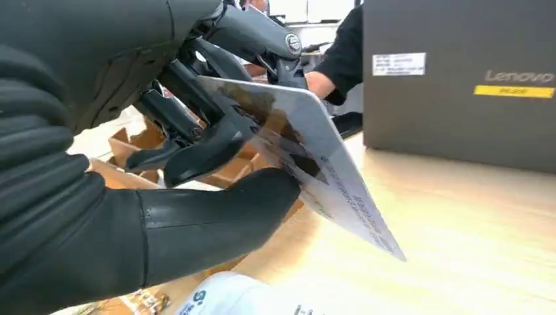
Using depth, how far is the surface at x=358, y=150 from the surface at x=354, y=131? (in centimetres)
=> 7.2
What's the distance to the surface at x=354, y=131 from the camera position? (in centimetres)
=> 52.7
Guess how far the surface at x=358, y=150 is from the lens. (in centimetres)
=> 46.7
